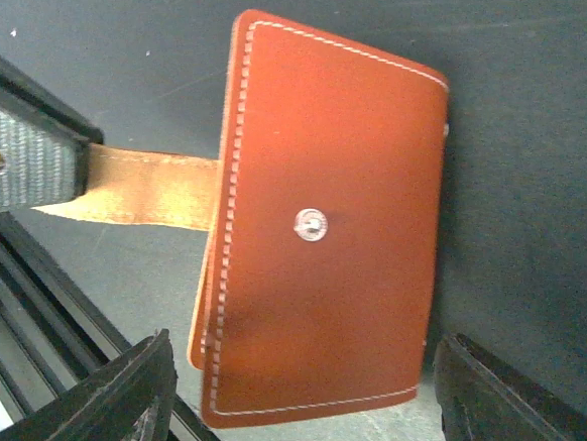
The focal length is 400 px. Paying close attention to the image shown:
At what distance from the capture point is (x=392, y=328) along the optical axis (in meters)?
0.119

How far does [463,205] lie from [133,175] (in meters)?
0.104

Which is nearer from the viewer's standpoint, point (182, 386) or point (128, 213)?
point (128, 213)

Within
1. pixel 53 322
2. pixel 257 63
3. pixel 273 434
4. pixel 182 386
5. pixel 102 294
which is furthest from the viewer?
pixel 53 322

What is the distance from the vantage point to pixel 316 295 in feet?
0.348

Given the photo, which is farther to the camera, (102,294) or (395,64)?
(102,294)

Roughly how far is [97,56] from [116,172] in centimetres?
18.6

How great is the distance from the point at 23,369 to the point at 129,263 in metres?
0.112

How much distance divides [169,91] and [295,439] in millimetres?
176

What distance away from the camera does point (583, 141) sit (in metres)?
0.118

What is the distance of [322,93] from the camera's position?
10.4 centimetres

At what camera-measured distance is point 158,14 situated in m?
0.218

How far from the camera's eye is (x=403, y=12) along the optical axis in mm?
150

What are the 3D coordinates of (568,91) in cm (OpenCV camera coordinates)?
(8.6, -4.0, 12.1)

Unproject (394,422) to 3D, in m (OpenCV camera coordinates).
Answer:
(0.035, 0.070, 0.137)

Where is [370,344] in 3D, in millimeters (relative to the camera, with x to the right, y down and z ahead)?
(23, 36, 115)

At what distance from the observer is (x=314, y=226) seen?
105mm

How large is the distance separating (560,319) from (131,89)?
0.745 ft

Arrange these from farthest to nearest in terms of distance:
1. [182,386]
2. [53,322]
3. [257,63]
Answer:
[53,322] → [182,386] → [257,63]

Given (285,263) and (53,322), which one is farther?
(53,322)

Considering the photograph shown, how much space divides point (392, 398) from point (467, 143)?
3.41 inches

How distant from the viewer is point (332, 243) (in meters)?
0.108

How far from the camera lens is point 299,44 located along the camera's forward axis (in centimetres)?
10.1
